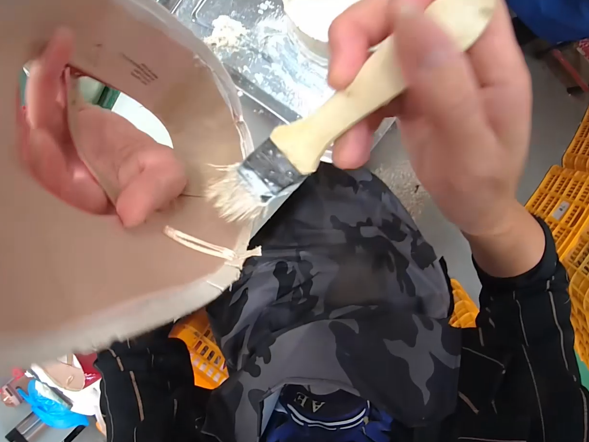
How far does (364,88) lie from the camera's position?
93 mm

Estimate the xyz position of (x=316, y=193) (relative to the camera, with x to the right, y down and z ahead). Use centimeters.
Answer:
(3.3, -4.0, 43.7)

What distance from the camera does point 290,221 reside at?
45.3 centimetres

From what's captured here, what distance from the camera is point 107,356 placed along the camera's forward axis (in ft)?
0.769

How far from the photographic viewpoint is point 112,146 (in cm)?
14.5

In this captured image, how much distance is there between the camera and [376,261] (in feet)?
1.274

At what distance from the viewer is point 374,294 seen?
37.4cm

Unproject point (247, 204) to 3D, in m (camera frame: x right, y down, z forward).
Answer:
(-0.021, -0.008, 0.135)

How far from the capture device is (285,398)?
22.1 centimetres

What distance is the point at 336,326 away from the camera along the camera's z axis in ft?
0.833

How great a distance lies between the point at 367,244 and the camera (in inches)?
15.73

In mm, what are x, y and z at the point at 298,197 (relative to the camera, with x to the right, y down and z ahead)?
(7, -35, 447)
